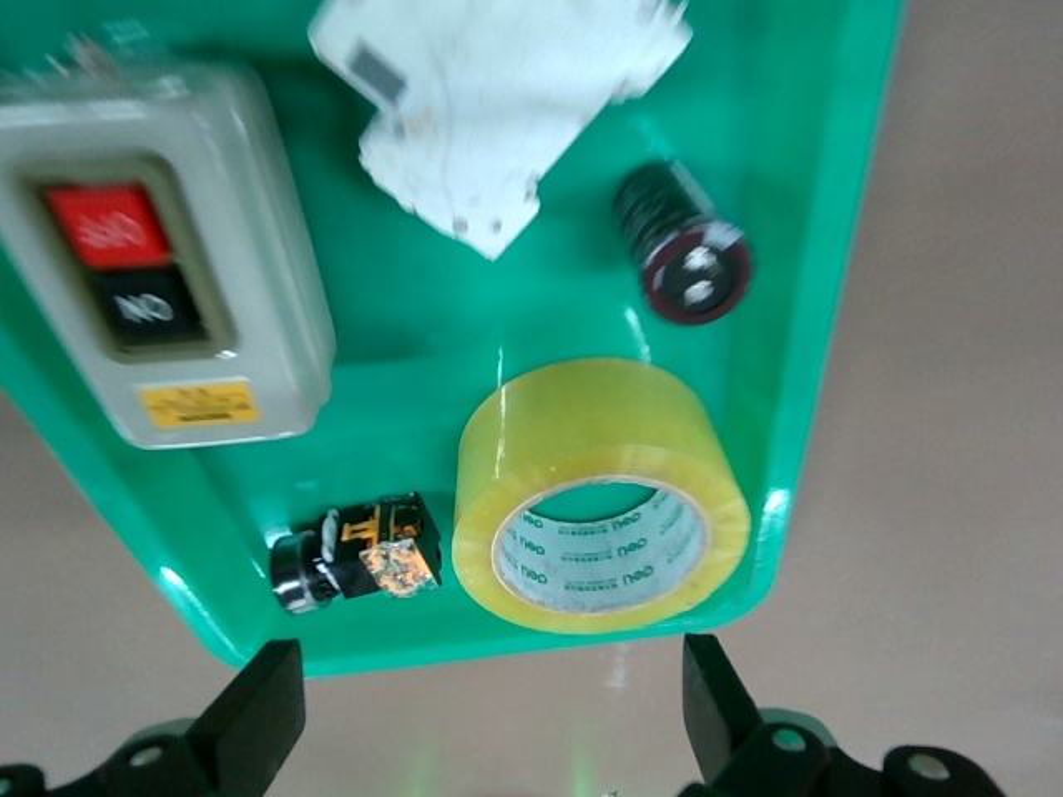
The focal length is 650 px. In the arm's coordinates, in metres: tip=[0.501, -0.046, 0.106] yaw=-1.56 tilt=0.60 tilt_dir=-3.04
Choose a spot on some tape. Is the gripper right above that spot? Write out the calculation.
Tape: pixel (573, 424)
Going straight down, the gripper lands at: (491, 425)
Error right in the picture ≈ 0.028 m
Error up in the picture ≈ 0.008 m
Picture right, in the arm's axes = (cos(yaw), sin(yaw)) = (cos(-1.56), sin(-1.56)) = (0.011, -1.000)
Picture up, in the arm's axes = (-sin(yaw), cos(yaw)) = (1.000, 0.011)
Move = error right · picture right + error up · picture up = 0.028 · (0.011, -1.000) + 0.008 · (1.000, 0.011) = (0.008, -0.028) m
Target = tip + move = (0.501, -0.046) + (0.008, -0.028) = (0.509, -0.074) m
Distance to move = √(0.008² + (-0.028)²) = 0.029 m
Lined up (within 0.02 m)? 0.029 ≥ 0.02, so no
